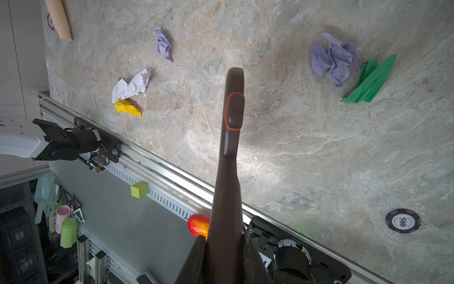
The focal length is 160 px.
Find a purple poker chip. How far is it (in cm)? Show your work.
Pixel: (402, 224)
Edges: (403, 208), (403, 233)
Apparent span = 233 - 208 = 25 px
True span ≈ 4.0 cm
Depth = focal length · true span / apparent span = 160 · 4.0 / 25 = 25.6 cm
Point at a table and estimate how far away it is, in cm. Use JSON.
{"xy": [307, 152], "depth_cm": 28.5}
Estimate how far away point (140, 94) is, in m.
0.400
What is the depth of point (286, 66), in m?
0.267
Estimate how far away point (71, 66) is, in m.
0.473
